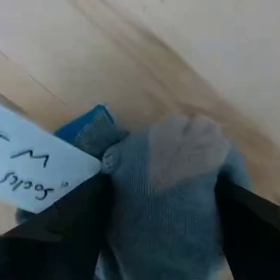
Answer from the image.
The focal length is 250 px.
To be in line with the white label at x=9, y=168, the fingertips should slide 2.1 in left.
